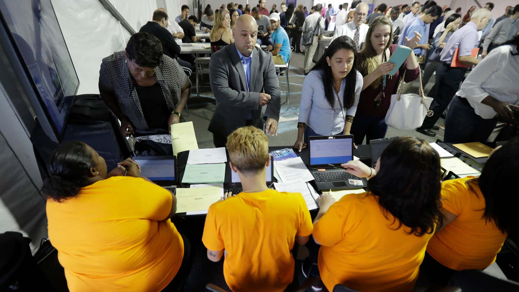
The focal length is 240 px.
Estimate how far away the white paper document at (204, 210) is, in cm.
153.9
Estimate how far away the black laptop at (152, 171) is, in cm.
153.5
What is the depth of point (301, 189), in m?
1.51
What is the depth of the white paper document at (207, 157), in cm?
178.0
